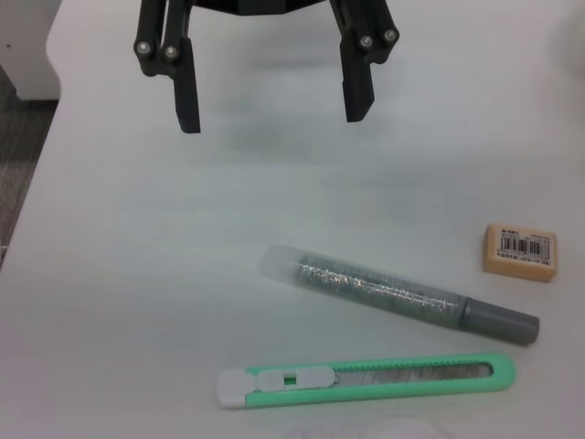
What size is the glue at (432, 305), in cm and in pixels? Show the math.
True size: about 13.2 cm
Edge pixels: (264, 257), (537, 335)
Apparent size = sqrt((537 - 264)^2 + (335 - 257)^2) = 284 px
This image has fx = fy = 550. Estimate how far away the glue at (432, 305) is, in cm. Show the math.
Distance from the camera = focal length * true size / apparent size = 550 * 13.2 / 284 = 25.6 cm
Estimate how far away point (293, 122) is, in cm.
33.7
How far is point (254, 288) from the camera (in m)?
0.274
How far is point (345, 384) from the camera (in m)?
0.239
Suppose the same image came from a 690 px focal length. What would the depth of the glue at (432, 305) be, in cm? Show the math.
Distance from the camera = focal length * true size / apparent size = 690 * 13.2 / 284 = 32.1 cm
